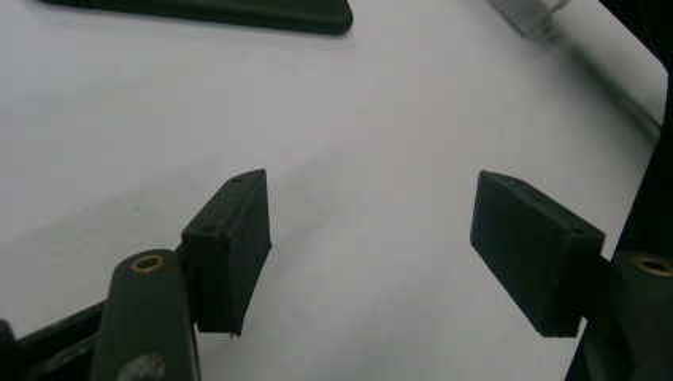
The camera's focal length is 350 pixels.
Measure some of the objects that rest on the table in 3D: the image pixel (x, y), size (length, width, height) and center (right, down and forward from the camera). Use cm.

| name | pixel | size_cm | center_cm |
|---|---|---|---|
| black plastic object | [226, 246] | [5.2, 2.4, 5.4] | [-3.4, 1.8, 11.2] |

